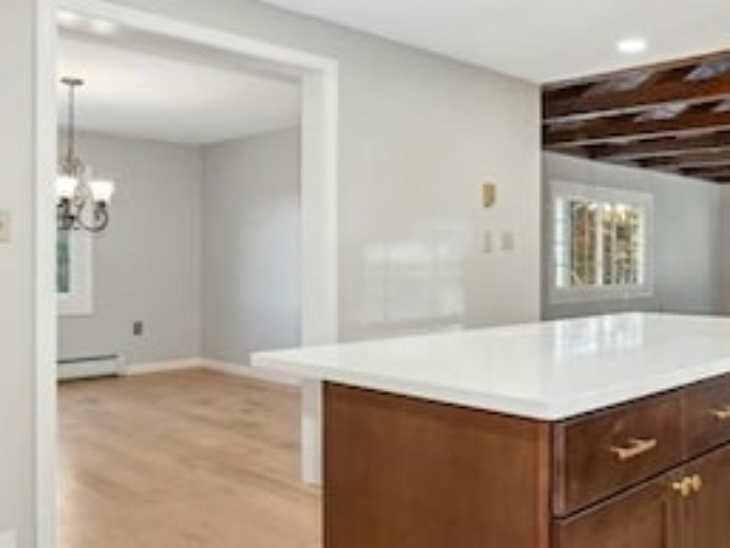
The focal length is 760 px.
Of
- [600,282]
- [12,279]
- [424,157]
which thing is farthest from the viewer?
[600,282]

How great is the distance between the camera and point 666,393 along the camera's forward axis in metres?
1.59

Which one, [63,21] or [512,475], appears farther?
[63,21]

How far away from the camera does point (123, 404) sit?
6.26 meters

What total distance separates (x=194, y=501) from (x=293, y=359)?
2256mm

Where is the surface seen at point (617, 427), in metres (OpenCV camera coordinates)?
(0.50, 0.30, 1.45)

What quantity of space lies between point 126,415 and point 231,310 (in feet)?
7.46

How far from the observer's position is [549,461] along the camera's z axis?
133cm

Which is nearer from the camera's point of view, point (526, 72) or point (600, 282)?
point (526, 72)

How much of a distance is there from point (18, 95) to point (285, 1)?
50.3 inches

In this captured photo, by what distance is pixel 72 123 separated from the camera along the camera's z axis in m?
7.02

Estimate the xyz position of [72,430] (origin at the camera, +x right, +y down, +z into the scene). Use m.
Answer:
(-1.89, 1.03, 5.32)

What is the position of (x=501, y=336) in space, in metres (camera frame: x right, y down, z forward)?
(0.42, 0.19, 2.29)

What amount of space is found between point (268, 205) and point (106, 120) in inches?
62.4

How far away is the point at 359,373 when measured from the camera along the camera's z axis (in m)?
1.59

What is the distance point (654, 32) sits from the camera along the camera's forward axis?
3.99m

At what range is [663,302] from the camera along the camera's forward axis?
9.77m

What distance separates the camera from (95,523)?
3479 millimetres

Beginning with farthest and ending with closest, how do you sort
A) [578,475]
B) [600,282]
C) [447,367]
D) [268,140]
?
[600,282]
[268,140]
[447,367]
[578,475]

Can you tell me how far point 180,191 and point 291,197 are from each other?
165cm

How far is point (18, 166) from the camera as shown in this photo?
292 cm

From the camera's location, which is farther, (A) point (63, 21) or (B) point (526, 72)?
(B) point (526, 72)

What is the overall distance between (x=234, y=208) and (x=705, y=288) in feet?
22.9
